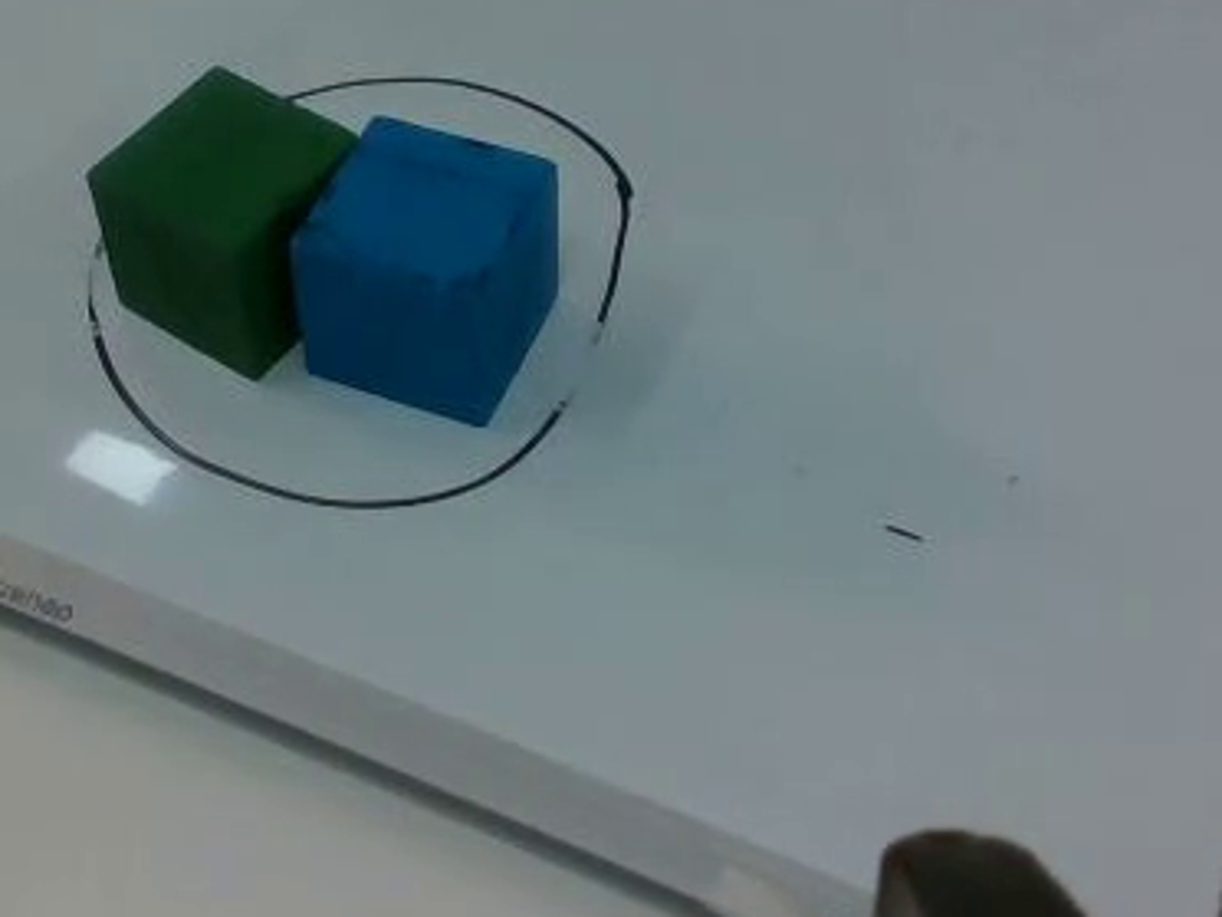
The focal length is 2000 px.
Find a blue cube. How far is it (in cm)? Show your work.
Location: (422, 258)
Endpoints: (382, 396), (464, 139)
Size in pixels = √((464 - 382)² + (396 - 139)²) = 270 px
Actual size ≈ 6.8 cm
Distance = focal length · actual size / size in pixels = 2000 · 6.8 / 270 = 50.4 cm
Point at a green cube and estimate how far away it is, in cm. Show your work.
Location: (205, 192)
Endpoints: (158, 324), (272, 98)
Size in pixels = √((272 - 158)² + (324 - 98)²) = 253 px
Actual size ≈ 6.6 cm
Distance = focal length · actual size / size in pixels = 2000 · 6.6 / 253 = 52.2 cm
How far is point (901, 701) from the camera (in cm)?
44.7
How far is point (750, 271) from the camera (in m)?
0.536
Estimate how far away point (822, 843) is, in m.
0.426
